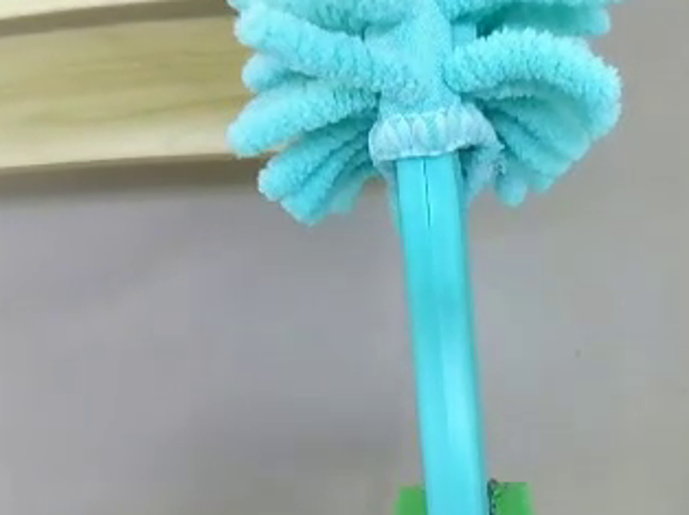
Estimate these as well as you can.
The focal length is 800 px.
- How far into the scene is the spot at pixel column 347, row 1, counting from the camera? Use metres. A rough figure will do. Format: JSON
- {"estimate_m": 0.11}
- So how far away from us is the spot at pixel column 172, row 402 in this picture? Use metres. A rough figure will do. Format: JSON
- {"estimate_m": 0.52}
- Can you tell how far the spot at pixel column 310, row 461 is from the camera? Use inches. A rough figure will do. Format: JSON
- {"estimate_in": 20}
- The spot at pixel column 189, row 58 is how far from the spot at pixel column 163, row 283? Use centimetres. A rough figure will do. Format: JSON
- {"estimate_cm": 20}
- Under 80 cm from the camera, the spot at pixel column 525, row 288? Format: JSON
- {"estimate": true}
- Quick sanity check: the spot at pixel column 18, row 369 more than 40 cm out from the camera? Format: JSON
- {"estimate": true}
